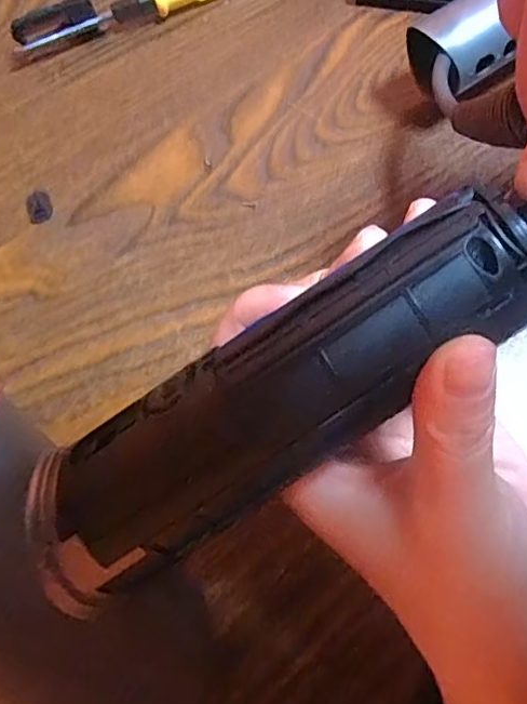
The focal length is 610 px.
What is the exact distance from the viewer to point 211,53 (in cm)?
31.3

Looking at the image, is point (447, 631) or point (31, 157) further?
point (31, 157)

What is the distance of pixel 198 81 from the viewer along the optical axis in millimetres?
307

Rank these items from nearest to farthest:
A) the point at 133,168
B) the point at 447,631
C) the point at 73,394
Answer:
1. the point at 447,631
2. the point at 73,394
3. the point at 133,168

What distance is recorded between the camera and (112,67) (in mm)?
315

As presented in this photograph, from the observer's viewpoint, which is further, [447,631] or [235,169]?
[235,169]

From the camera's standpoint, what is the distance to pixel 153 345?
0.269 m

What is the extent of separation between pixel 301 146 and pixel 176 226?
73 millimetres

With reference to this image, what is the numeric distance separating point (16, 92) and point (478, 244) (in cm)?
28.7

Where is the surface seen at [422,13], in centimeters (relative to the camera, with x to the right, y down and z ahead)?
(8.9, -19.2, 30.1)

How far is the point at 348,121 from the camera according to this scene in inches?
11.35

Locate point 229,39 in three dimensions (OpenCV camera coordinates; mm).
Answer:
(-20, -177, 314)

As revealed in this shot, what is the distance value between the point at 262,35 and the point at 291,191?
0.349 feet

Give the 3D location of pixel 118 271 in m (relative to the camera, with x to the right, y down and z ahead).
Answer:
(-0.064, -0.040, 0.280)

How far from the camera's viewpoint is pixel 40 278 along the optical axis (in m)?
0.283

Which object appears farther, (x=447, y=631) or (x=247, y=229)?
(x=247, y=229)

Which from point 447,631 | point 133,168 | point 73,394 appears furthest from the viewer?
point 133,168

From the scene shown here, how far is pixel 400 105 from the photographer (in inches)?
11.28

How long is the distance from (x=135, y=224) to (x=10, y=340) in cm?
7.0

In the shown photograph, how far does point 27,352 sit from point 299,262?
0.392 feet

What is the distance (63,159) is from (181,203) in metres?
0.068

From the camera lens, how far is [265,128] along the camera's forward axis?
0.292 meters

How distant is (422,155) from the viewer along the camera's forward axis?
0.909ft
